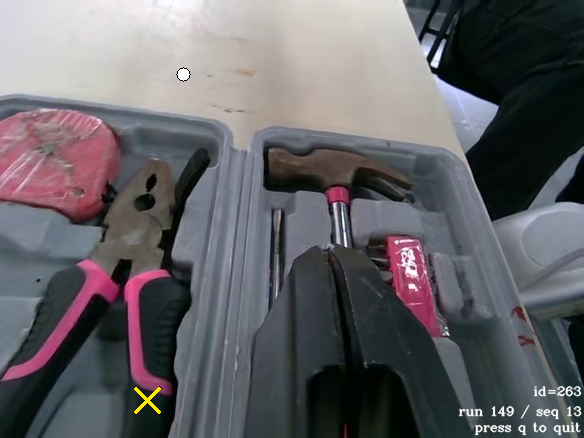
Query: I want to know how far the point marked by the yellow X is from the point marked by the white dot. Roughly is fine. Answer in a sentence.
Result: I get 20 cm.
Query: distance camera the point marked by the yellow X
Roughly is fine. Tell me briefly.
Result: Depth: 11 cm.
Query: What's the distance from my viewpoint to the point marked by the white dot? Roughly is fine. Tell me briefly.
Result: Somewhere near 23 cm.
